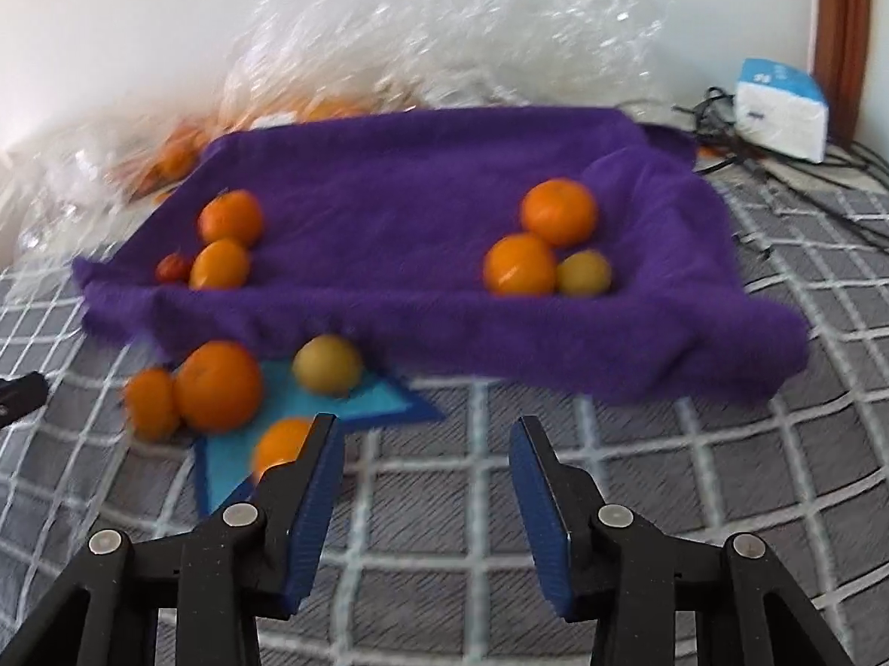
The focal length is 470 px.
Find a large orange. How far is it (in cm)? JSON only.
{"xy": [518, 267], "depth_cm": 19.9}
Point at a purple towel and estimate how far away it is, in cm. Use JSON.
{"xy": [384, 212], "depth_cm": 28.9}
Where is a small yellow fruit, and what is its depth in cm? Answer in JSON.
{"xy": [585, 274], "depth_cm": 19.5}
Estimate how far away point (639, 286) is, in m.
0.188
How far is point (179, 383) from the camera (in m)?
0.183
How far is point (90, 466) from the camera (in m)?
0.180
